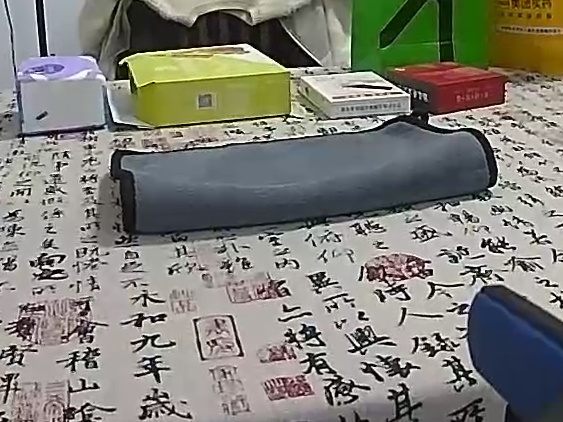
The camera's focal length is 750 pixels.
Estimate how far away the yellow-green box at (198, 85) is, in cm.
83.1
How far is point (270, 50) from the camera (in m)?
1.851
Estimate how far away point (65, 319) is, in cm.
41.6
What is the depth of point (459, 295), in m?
0.423
